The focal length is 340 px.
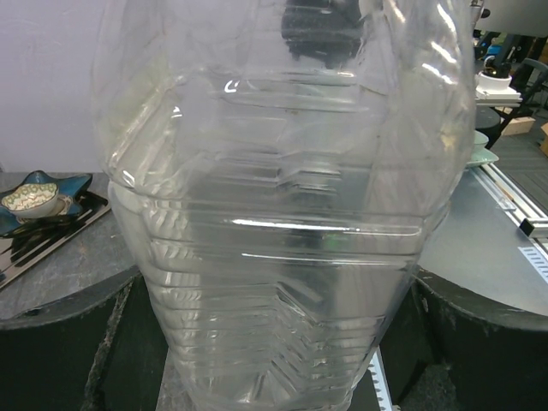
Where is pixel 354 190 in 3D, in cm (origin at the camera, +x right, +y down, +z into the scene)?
(2.0, -0.4, 8.8)

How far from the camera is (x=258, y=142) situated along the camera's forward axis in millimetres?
84

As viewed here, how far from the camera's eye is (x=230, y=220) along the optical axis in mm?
88

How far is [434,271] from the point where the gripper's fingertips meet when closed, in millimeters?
543

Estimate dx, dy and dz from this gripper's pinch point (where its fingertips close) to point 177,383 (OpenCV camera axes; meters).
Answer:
(-0.132, 0.214, 0.290)

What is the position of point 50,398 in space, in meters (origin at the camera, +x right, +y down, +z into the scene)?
(-0.045, 0.038, 0.065)

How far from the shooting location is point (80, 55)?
0.700m

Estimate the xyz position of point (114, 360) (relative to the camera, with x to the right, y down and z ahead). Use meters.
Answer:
(-0.042, 0.039, 0.086)

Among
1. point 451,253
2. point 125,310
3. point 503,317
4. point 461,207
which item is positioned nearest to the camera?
point 503,317

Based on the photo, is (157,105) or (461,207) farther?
(461,207)

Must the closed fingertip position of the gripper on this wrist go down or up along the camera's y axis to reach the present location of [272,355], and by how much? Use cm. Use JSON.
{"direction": "down", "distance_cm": 2.8}

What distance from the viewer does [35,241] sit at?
2.068ft

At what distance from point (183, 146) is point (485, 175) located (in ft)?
3.180

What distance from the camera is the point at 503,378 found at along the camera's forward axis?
0.197 feet

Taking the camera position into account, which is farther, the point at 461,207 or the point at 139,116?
the point at 461,207

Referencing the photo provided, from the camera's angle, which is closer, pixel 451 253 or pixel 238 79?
pixel 238 79

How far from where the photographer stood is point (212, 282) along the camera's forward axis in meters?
0.095

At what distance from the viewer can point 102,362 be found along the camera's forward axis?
0.262 feet

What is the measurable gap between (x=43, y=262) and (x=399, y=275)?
0.682m

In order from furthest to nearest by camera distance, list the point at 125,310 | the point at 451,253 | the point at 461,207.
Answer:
1. the point at 461,207
2. the point at 451,253
3. the point at 125,310

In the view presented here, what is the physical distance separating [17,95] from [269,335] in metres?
0.920

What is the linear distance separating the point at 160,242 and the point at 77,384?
0.036 meters

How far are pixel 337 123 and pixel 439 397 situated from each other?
73 mm

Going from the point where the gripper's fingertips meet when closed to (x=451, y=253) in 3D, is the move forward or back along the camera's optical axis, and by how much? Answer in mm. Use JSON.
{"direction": "forward", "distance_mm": 491}

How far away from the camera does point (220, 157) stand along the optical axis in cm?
8.4

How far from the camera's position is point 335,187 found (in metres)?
0.088
